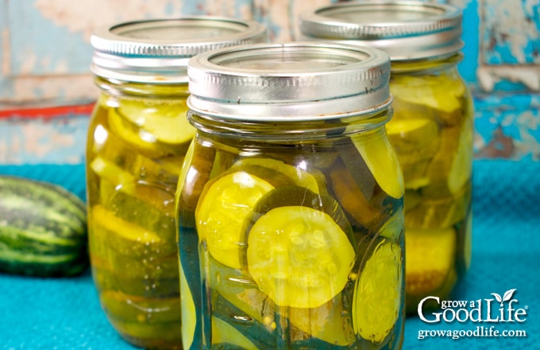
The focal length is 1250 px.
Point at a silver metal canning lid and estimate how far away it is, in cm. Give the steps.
Location: (289, 82)
Endpoints: (189, 83), (387, 79)
Size in the image = √((387 − 189)² + (83 − 79)²) = 198 px
Physical size ≈ 7.2 cm
Depth = focal length × physical size / size in the image = 1250 × 7.2 / 198 = 45.5 cm
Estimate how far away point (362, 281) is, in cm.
47.3
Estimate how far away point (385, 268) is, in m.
0.482
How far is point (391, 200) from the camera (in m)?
0.483
